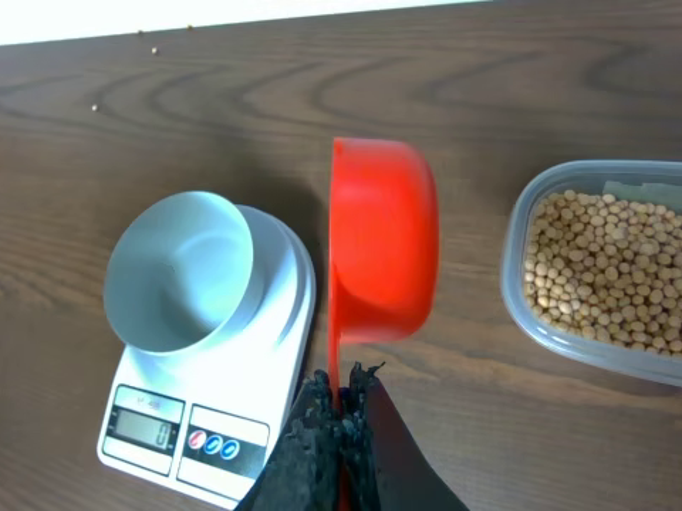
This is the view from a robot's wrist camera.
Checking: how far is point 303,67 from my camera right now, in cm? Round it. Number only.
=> 47
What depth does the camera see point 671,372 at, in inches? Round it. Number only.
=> 9
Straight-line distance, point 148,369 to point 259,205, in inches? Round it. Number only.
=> 7
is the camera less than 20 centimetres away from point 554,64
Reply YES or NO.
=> NO
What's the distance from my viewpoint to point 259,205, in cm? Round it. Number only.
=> 42
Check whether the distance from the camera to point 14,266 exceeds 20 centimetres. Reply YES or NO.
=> YES
